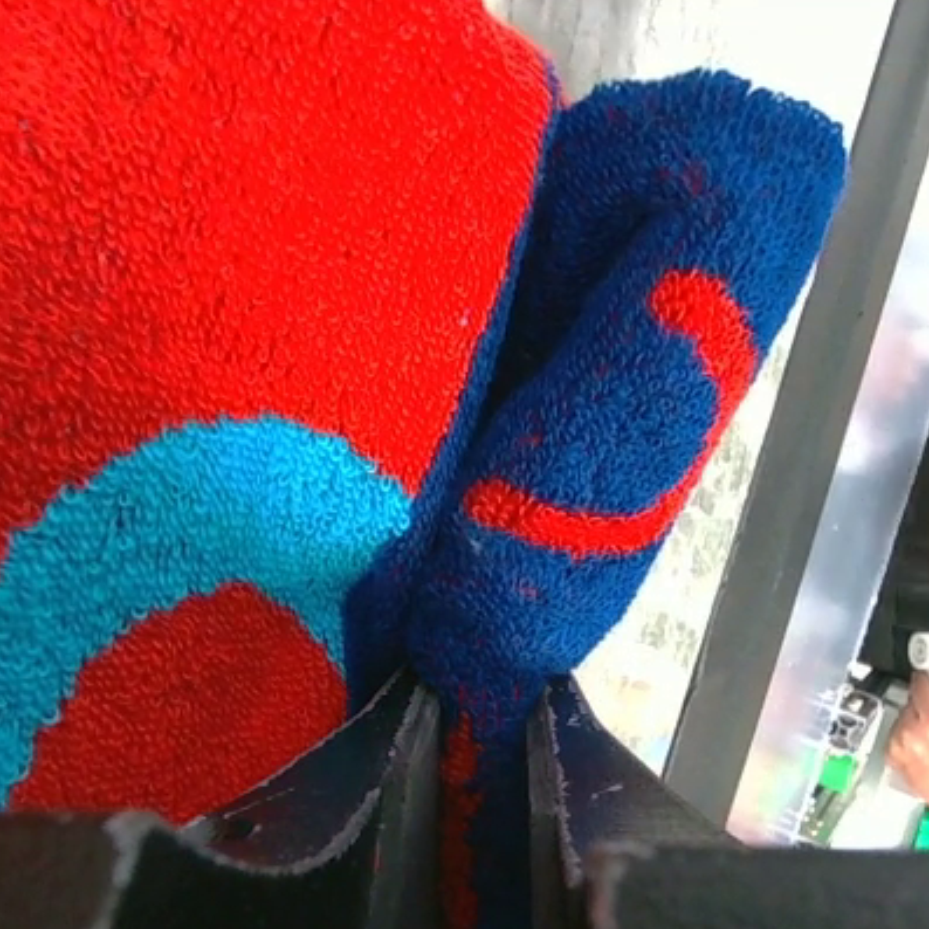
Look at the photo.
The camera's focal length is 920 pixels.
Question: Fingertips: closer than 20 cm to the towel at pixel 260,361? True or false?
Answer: True.

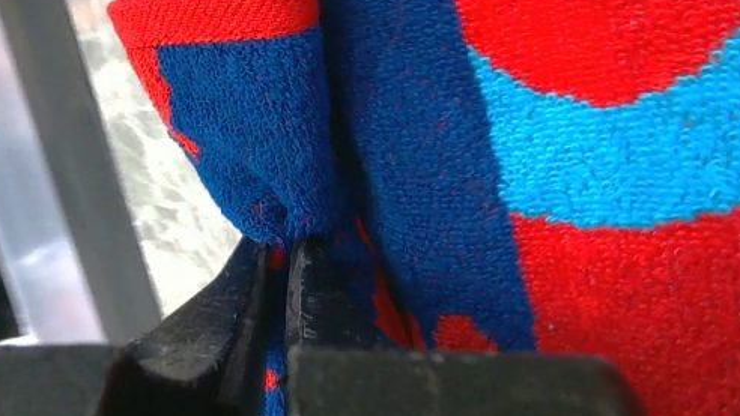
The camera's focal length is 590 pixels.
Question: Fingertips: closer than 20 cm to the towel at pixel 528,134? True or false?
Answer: True.

